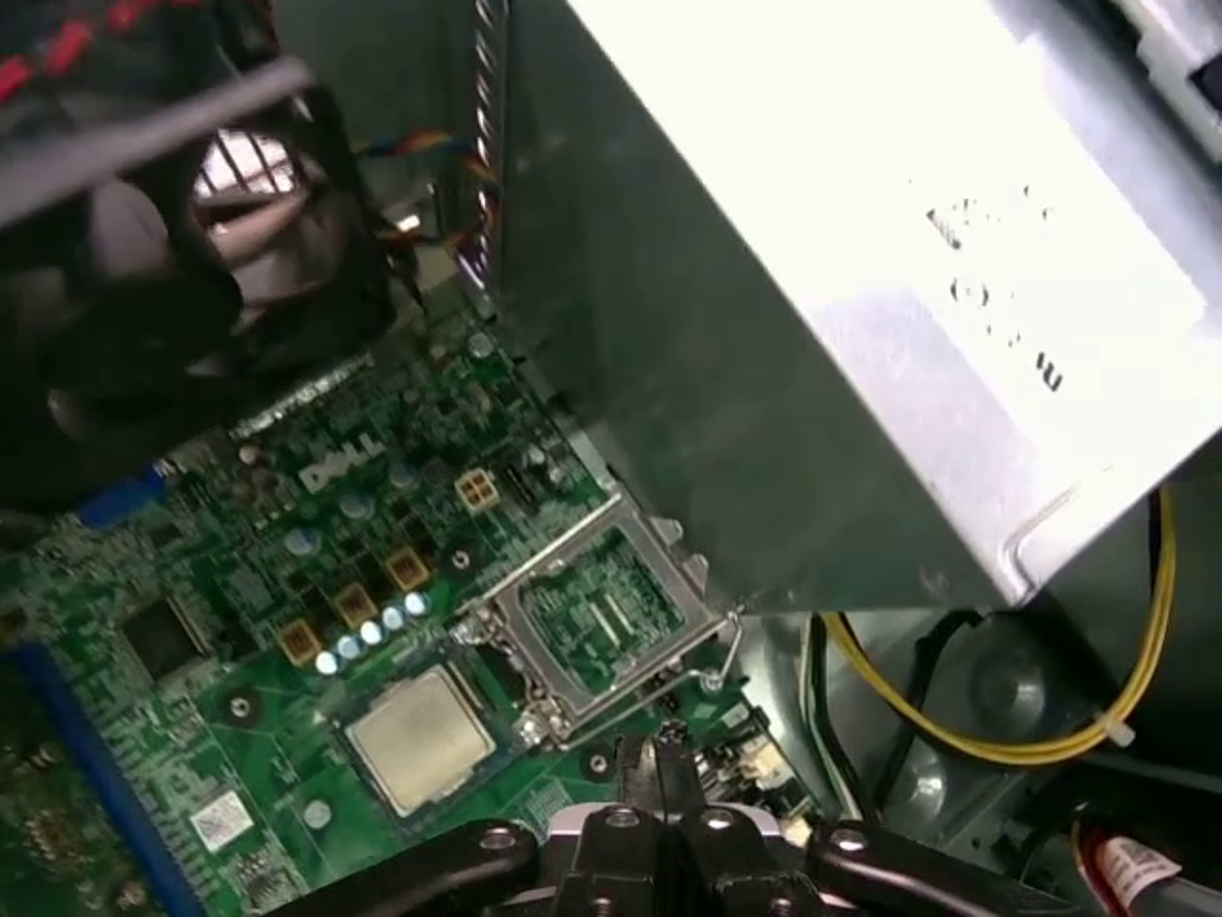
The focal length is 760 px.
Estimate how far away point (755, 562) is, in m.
0.191
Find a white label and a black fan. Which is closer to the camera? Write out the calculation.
White label: pixel (1131, 868), depth ≈ 19.1 cm
Black fan: pixel (163, 306), depth ≈ 13.4 cm
Depths: 13.4 < 19.1
Closer: black fan
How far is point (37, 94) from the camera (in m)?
0.098
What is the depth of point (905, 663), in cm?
26.3
